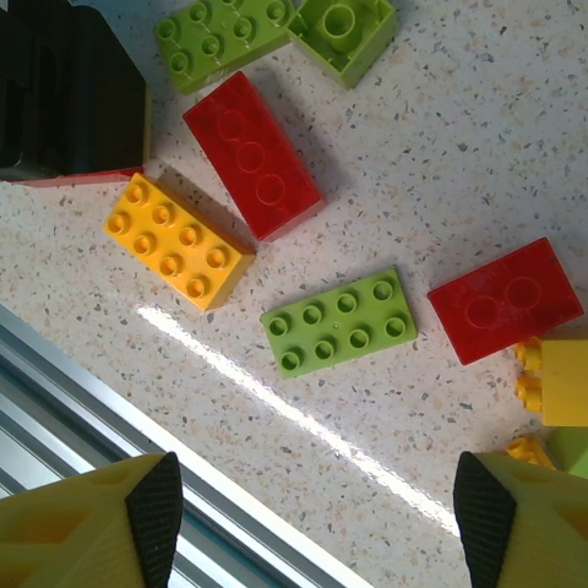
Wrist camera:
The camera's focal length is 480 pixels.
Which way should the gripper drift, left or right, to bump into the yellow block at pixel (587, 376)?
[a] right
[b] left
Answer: a
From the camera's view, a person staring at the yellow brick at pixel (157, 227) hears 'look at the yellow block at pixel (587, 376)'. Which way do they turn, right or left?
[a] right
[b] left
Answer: a
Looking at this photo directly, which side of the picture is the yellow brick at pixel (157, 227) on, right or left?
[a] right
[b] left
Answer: b
